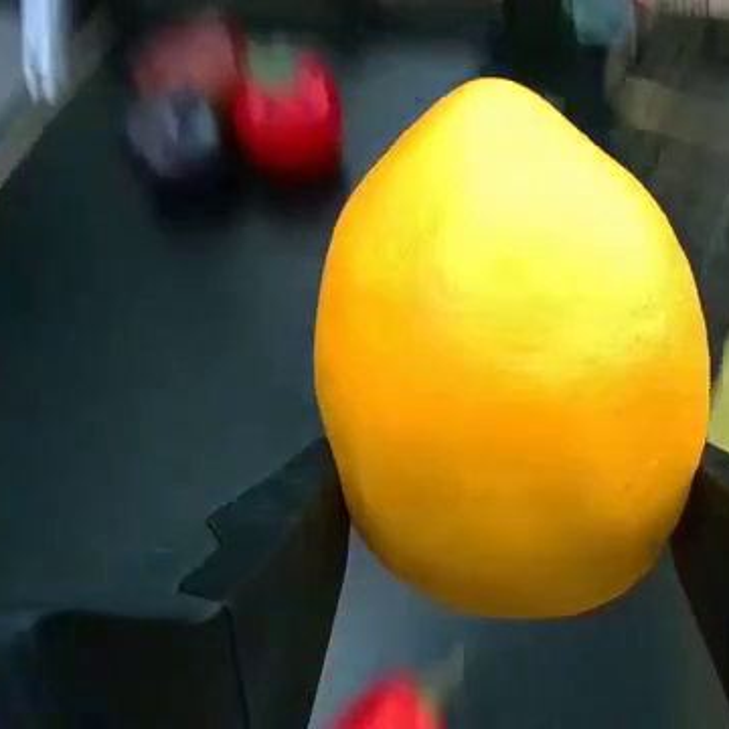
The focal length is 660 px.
**Question:** How far apart are the jaw tips and the red pepper at (x=286, y=110)? (Unit: centimeters)
**Answer:** 35.3

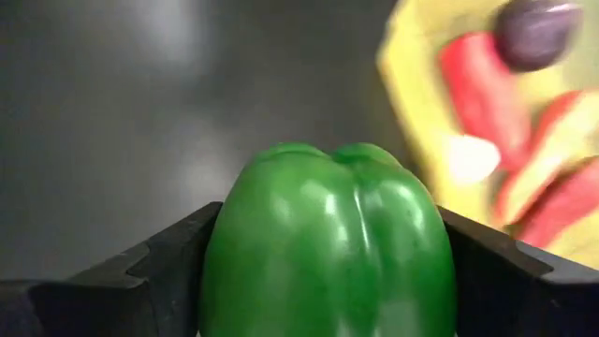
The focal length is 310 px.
**Question:** How far apart are the jaw tips and the green pepper at (x=329, y=262)? (Unit: centimeters)
**Answer:** 4.2

